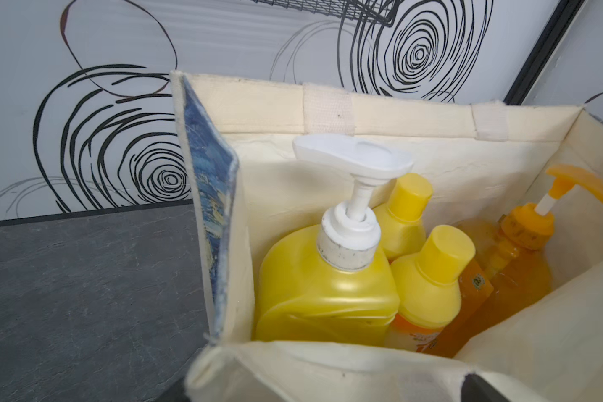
If someone pokes the left side of the white-pump bottle @ column 320, row 285 from the camera's perspective, does it slide farther or closer with respect to the orange pump bottle @ column 512, row 277? Answer in JSON.
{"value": "closer"}
If the white-pump bottle @ column 320, row 285 were moved slightly rightward in the frame, would it get farther from the orange pump bottle @ column 512, row 277 in the image? Answer in JSON.
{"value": "no"}
